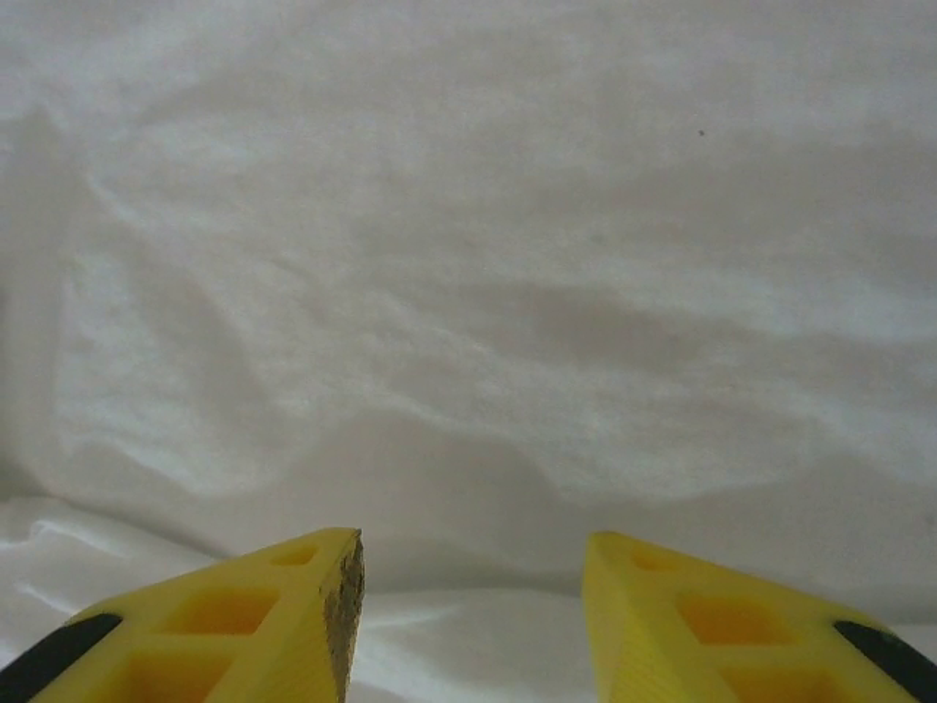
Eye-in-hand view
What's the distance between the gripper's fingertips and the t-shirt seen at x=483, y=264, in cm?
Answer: 6.3 centimeters
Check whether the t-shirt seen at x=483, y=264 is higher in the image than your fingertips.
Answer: yes
